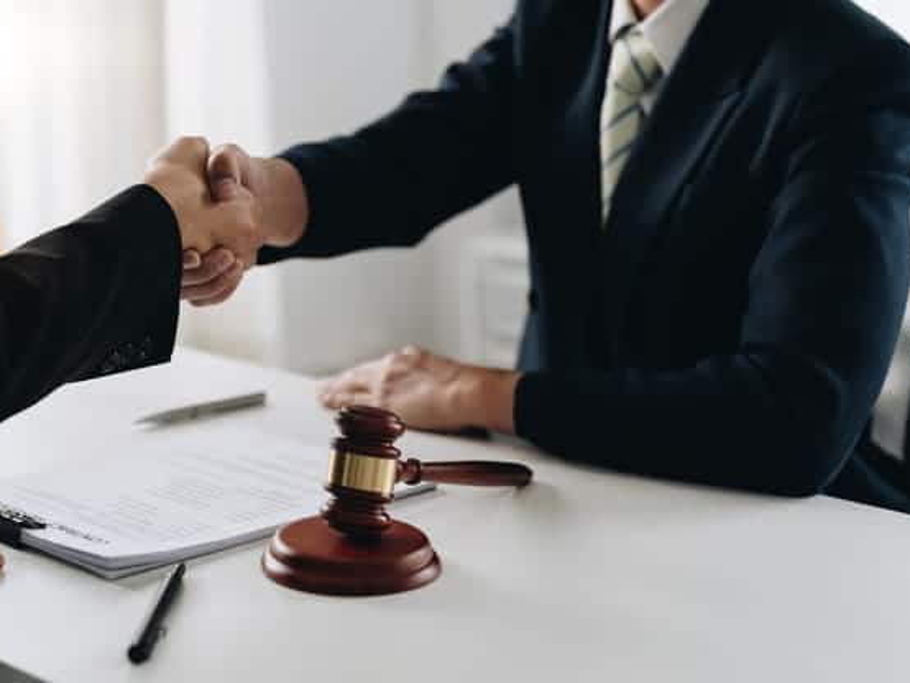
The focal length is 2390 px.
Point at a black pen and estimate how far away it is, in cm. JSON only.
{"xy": [156, 616], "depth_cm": 147.1}
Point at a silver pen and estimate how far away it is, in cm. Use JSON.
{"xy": [204, 409], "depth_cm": 201.0}
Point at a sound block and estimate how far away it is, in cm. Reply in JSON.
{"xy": [350, 560], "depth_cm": 154.4}
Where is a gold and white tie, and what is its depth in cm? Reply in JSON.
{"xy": [625, 105], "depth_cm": 213.1}
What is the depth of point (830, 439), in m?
1.793
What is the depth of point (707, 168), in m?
2.003
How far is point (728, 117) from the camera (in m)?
1.995
